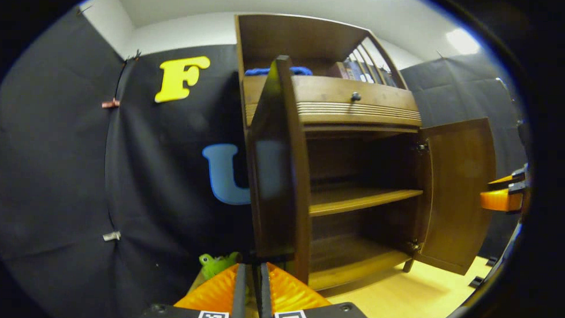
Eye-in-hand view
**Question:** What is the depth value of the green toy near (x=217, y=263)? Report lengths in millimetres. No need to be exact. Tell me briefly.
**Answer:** The depth is 443 mm.

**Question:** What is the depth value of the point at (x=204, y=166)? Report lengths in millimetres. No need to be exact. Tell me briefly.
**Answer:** The depth is 772 mm.

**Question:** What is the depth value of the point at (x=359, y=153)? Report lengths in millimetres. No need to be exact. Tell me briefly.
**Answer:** The depth is 821 mm.

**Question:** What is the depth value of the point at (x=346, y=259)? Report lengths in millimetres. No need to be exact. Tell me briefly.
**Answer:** The depth is 603 mm.

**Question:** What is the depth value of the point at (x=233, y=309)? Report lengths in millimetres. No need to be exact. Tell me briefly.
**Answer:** The depth is 55 mm.

